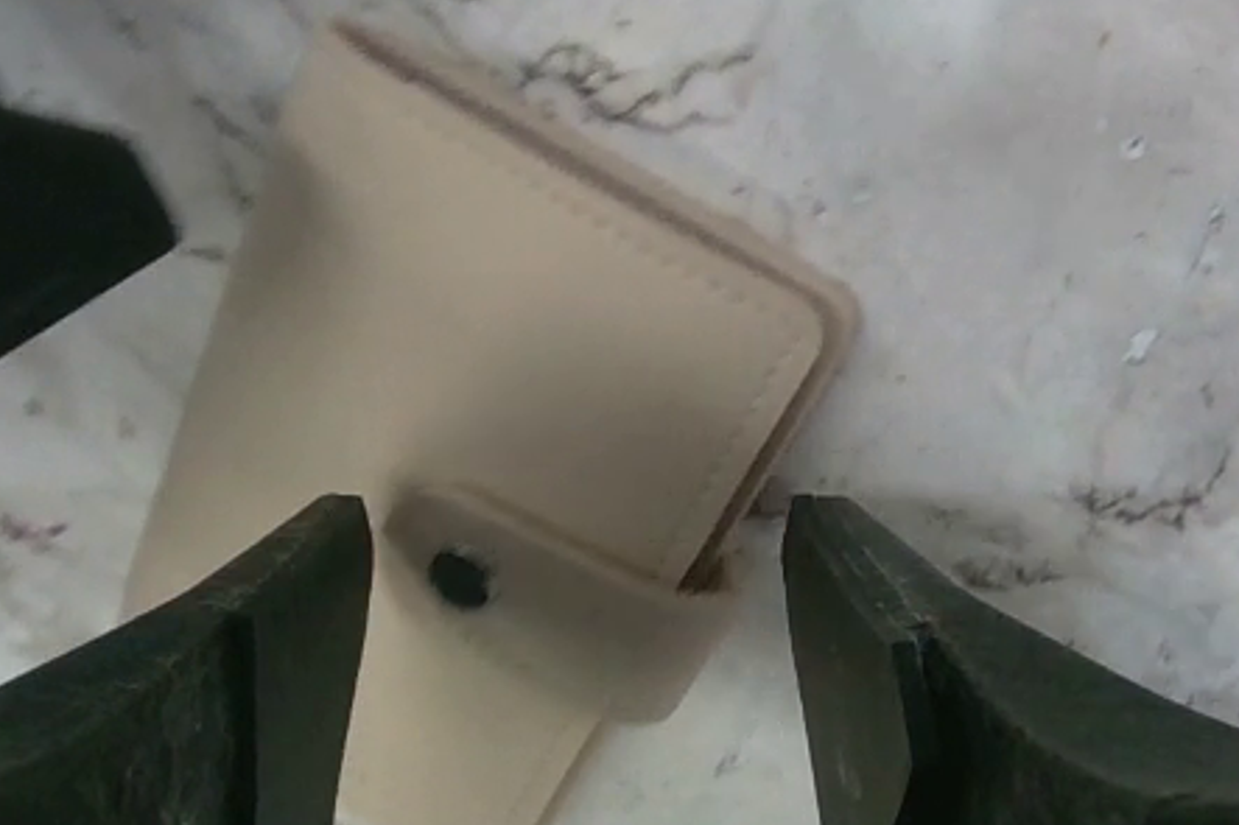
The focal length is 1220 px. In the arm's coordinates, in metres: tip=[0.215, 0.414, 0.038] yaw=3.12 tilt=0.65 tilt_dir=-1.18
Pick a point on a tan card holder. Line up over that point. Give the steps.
Tan card holder: pixel (524, 350)
Spot straight below the gripper: (594, 503)
Gap right in the image ~ -0.008 m
Gap up in the image ~ 0.020 m
Image right, in the arm's axes = (cos(yaw), sin(yaw)) = (cos(3.12), sin(3.12)) = (-1.000, 0.022)
Image up, in the arm's axes = (-sin(yaw), cos(yaw)) = (-0.022, -1.000)
Move = gap right * image right + gap up * image up = -0.008 * (-1.000, 0.022) + 0.020 * (-0.022, -1.000) = (0.008, -0.020) m
Target = tip + move = (0.215, 0.414) + (0.008, -0.020) = (0.223, 0.394) m
Distance to move = sqrt(0.008**2 + (-0.020)**2) = 0.022 m
Lined up already (within 0.02 m)? 0.022 >= 0.02, so no
